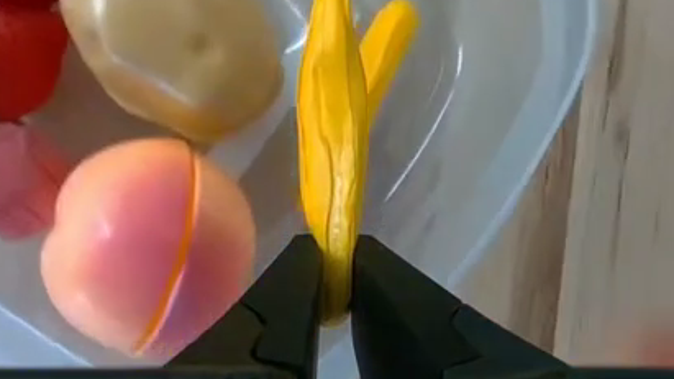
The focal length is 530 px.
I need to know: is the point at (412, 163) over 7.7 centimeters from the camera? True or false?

true

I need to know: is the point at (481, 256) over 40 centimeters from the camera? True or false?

false

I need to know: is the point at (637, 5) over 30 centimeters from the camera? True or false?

false

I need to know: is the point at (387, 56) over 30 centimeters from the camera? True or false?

false

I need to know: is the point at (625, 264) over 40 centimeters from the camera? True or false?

false

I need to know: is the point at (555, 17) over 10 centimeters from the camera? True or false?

true

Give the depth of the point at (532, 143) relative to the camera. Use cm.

17.4 centimeters

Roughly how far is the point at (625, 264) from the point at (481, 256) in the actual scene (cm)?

4.9 centimeters

